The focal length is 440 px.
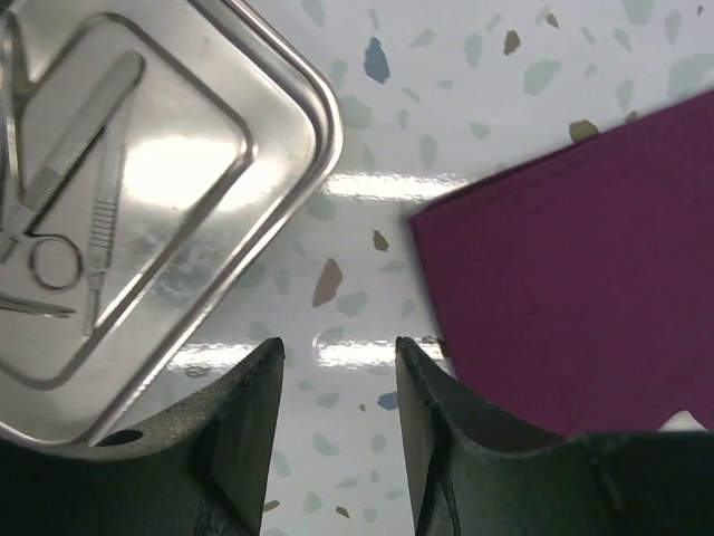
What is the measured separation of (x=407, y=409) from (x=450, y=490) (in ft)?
0.15

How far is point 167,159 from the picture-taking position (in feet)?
0.69

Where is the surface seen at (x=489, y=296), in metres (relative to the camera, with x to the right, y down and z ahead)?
(0.071, 0.014, 0.246)

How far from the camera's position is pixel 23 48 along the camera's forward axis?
0.19 meters

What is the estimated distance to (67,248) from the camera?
20.9 centimetres

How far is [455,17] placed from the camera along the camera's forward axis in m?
0.22

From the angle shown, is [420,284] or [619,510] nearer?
[619,510]

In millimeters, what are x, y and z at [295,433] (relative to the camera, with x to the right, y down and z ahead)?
(-39, 92, 246)

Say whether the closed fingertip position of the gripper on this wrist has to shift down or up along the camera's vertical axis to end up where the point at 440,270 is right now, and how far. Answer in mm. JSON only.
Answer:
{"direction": "up", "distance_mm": 25}

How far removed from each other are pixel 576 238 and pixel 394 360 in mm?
125

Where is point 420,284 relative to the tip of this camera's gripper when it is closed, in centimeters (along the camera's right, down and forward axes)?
(3.9, -1.7, 9.4)

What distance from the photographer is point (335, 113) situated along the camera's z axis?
8.59 inches

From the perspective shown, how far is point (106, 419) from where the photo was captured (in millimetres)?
227

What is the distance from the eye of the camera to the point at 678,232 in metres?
0.26

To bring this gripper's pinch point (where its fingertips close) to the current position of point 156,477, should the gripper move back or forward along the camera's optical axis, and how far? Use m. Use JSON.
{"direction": "back", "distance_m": 0.096}

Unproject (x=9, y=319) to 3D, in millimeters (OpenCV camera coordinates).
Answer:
(-173, 24, 210)

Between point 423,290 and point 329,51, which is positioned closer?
point 329,51

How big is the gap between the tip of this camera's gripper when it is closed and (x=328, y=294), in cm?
8.8

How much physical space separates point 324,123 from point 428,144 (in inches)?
2.20

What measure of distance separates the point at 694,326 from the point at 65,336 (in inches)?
14.26

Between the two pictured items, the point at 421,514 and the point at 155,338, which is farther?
the point at 155,338

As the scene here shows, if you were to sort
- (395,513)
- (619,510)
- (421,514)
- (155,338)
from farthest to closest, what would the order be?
(395,513) → (155,338) → (421,514) → (619,510)

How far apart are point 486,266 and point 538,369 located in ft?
0.24

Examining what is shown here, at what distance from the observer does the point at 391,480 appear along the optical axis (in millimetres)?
260

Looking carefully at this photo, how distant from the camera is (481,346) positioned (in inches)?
9.89

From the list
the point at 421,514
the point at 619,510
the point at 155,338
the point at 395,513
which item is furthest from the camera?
the point at 395,513

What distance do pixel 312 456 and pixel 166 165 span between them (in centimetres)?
17.6
